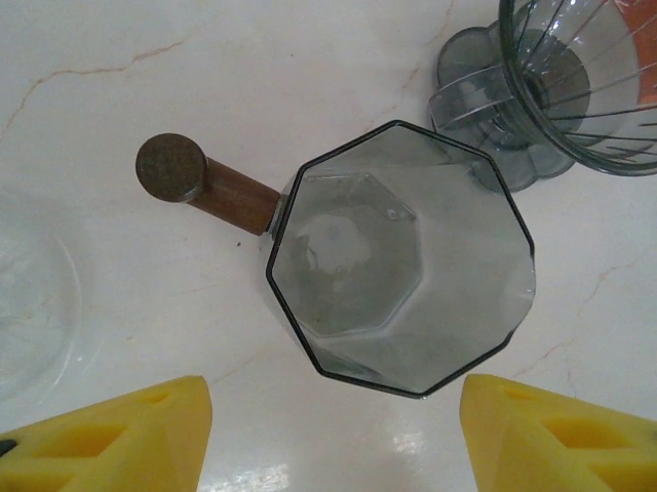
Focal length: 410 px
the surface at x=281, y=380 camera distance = 20.8 centimetres
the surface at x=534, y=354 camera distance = 23.4 centimetres
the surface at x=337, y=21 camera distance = 21.5 centimetres
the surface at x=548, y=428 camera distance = 6.9 centimetres
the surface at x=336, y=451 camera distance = 21.3 centimetres
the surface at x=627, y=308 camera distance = 24.6 centimetres
